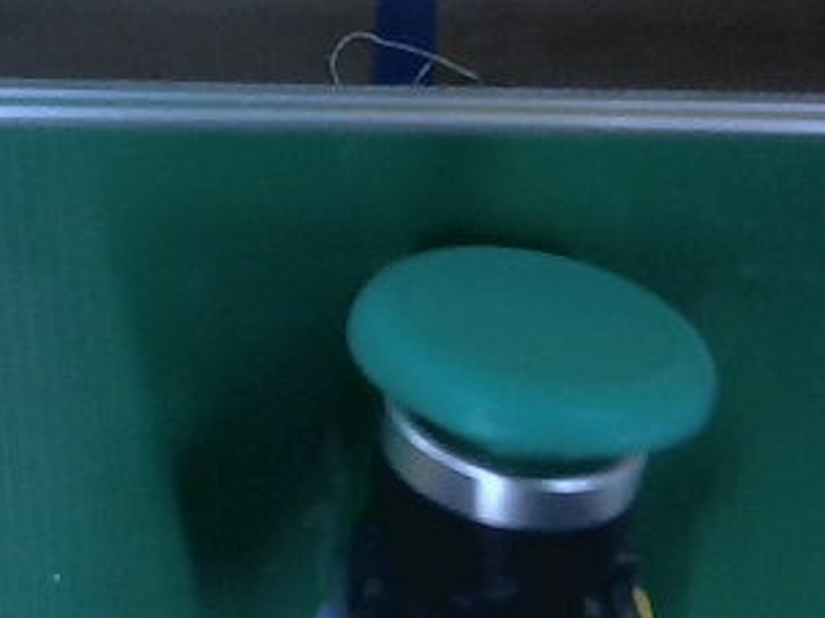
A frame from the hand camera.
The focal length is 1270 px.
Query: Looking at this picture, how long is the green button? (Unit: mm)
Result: It's about 41 mm long.
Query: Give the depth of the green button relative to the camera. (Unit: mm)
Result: That's 139 mm.
